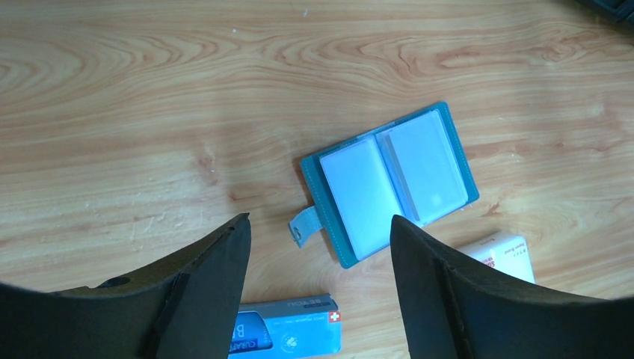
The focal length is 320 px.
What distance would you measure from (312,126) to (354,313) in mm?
177

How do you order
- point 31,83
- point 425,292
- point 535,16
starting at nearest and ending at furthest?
point 425,292
point 31,83
point 535,16

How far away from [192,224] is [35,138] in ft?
0.427

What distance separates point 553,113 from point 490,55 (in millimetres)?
99

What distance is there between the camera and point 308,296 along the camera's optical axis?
0.290 m

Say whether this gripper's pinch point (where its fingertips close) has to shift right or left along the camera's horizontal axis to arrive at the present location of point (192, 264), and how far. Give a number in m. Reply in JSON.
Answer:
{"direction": "left", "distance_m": 0.034}

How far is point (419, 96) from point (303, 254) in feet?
0.607

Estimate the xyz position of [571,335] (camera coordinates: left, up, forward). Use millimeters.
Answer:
(-36, -22, 46)

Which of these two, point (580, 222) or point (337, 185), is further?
point (580, 222)

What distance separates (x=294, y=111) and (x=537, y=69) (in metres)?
0.269

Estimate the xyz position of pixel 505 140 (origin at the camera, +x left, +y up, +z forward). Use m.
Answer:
(-0.190, 0.044, 0.335)

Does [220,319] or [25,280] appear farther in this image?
[25,280]

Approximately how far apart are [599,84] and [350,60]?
297mm

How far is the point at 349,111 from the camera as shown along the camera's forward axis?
29.5 centimetres

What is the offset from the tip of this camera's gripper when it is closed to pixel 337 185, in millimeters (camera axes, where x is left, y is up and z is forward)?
(-14, 15, 127)

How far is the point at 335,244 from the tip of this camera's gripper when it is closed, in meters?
0.136

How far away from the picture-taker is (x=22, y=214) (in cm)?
23.9

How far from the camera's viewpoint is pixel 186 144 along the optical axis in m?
0.264

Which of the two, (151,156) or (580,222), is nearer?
(151,156)

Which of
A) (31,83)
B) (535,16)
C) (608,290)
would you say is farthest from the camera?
(608,290)

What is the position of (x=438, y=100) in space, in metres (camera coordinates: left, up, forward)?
(-0.113, 0.080, 0.316)

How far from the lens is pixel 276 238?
0.928 ft

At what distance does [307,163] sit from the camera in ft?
0.898

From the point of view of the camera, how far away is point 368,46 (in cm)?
29.9

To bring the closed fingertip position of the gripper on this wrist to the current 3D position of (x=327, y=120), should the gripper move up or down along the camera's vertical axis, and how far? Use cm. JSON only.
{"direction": "up", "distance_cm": 7.4}

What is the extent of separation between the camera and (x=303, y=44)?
28.5 cm

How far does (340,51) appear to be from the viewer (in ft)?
0.960
